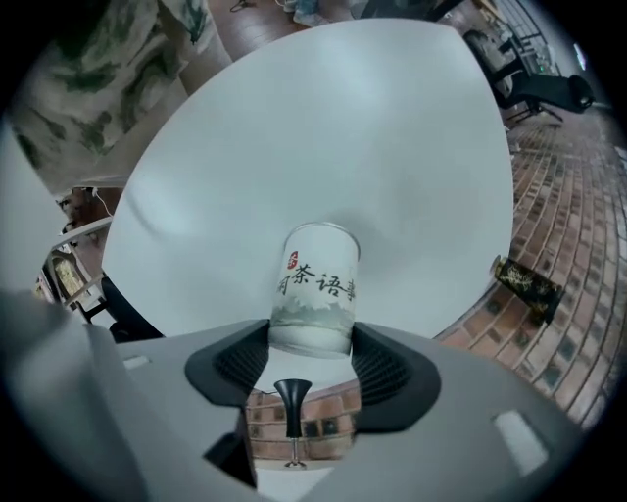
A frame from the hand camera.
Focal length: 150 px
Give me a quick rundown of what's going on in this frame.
A gripper is positioned around a small cylindrical can with Chinese writing, over a white tabletop. The floor around the table has a brick pattern, with a dark container off to the right and a chair at the upper right. Patterned green and white fabric shows at the upper left.

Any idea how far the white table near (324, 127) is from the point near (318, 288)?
They're about 5.2 inches apart.

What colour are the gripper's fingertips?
The gripper's fingertips are black.

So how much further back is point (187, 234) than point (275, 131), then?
About 1.0 inches further away.

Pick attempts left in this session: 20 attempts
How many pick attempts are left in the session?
There are 20 attempts left.

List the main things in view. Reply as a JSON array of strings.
["can with Chinese writing", "table", "gripper", "brick-patterned floor", "dark container", "chair", "patterned fabric"]

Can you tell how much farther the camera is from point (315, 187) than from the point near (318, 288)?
About 1.4 inches.

